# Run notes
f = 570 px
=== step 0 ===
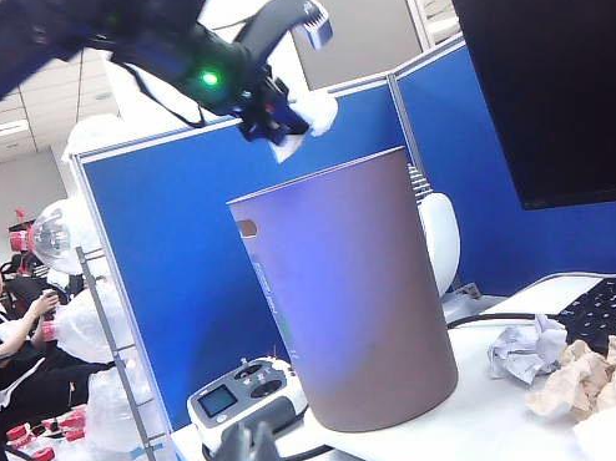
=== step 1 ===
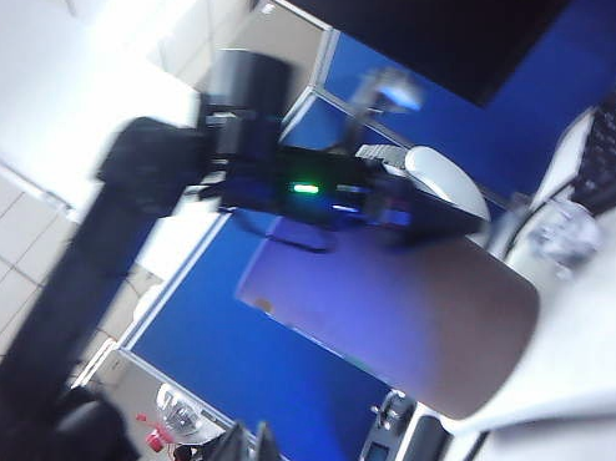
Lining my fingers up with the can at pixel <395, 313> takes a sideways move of 3 in to the right.
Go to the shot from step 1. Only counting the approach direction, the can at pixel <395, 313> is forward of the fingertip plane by 13 in.
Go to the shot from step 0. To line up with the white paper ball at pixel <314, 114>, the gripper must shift right.
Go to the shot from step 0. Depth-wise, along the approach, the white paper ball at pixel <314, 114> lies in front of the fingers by 17 in.
